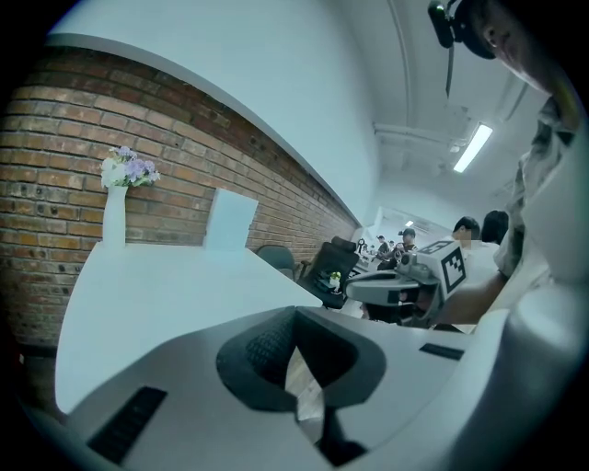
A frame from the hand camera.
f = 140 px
Give the pixel coordinates of a panel. Answer NOT_FOUND if you can't see it. 227,221
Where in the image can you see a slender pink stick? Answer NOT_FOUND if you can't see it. NOT_FOUND
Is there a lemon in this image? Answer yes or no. No
